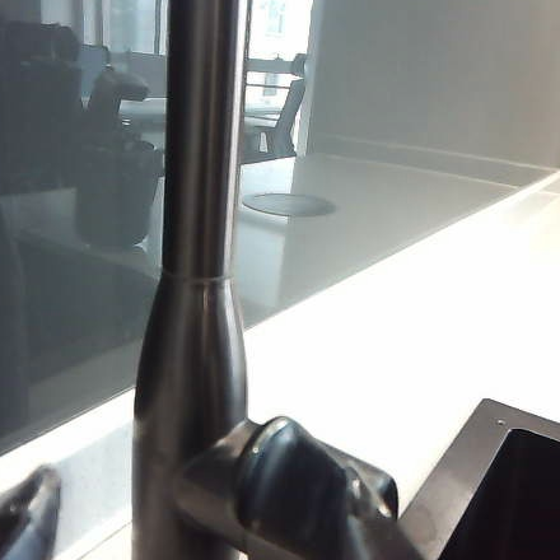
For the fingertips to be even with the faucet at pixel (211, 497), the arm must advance 2 inches.
